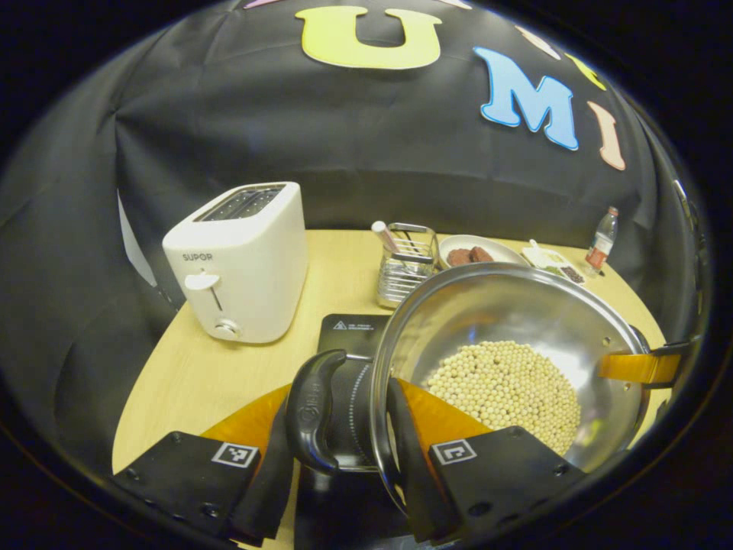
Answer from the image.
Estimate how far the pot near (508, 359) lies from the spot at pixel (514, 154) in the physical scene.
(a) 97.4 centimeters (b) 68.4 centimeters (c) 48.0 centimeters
c
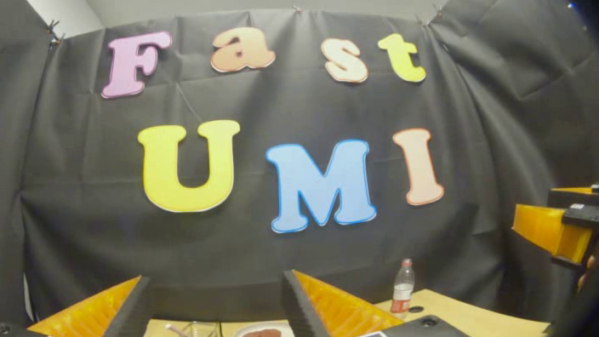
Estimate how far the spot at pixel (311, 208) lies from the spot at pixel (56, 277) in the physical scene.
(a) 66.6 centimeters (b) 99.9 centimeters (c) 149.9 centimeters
b
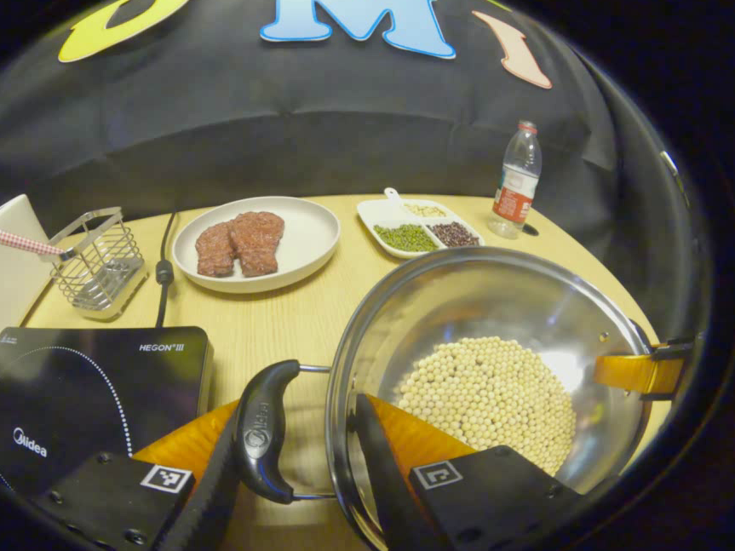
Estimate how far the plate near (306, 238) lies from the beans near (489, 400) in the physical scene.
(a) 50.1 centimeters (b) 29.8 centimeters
b
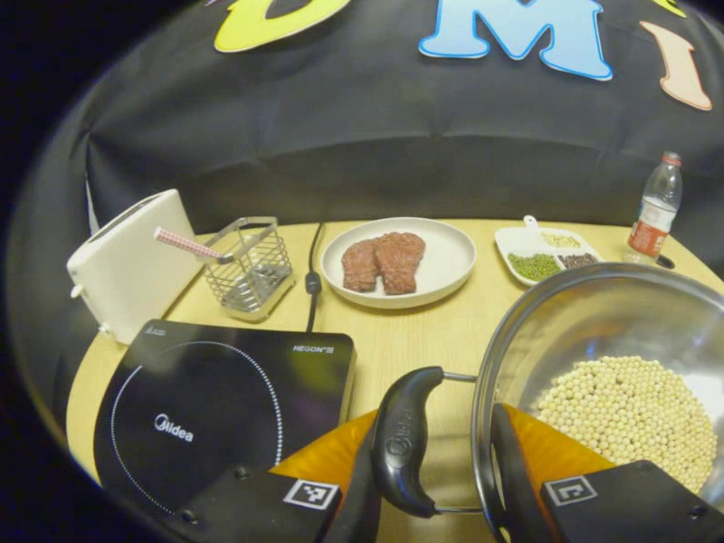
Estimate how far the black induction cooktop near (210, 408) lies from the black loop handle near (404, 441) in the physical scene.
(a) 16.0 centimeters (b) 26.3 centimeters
a
